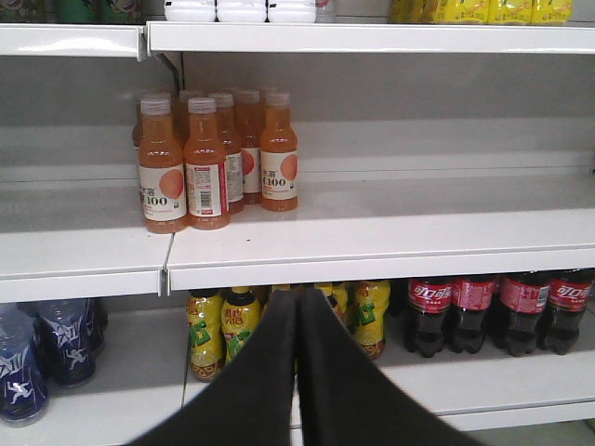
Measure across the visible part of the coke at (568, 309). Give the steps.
Actual size ≈ 6.6 cm
Endpoints: (547, 303), (582, 313)
Size in the image = √((582 − 547)² + (313 − 303)²) = 36 px
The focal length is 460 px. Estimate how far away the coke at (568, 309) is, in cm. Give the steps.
Distance from the camera = focal length × actual size / size in the image = 460 × 6.6 / 36 = 84.3 cm
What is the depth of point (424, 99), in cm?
92.7
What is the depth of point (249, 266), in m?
0.621
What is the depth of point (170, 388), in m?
0.814
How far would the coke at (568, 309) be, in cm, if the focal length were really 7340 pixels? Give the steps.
Distance from the camera = focal length × actual size / size in the image = 7340 × 6.6 / 36 = 1345.7 cm
